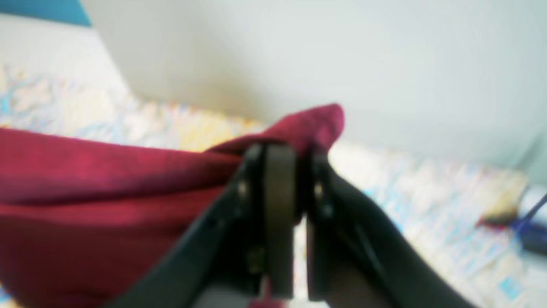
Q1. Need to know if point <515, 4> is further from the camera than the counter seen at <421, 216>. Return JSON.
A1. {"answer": false}

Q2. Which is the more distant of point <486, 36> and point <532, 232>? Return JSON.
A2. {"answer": "point <532, 232>"}

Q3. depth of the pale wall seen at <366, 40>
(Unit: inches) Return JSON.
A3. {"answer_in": 18.0}

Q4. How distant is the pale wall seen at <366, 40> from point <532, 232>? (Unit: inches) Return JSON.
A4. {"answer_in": 13.4}

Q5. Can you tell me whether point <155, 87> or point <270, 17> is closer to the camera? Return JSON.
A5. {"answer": "point <270, 17>"}

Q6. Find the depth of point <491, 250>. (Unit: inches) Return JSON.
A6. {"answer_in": 19.0}

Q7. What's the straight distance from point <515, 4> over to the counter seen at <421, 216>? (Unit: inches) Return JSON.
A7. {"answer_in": 11.3}

